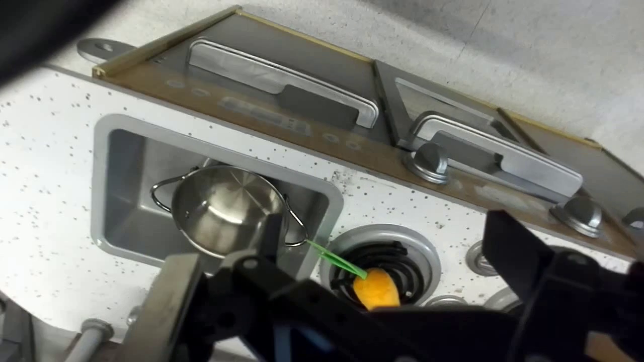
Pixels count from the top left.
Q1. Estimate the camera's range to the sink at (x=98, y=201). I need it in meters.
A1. 0.396

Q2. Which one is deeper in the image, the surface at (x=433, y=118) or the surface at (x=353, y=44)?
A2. surface at (x=353, y=44)

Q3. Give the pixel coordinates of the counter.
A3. (x=41, y=176)

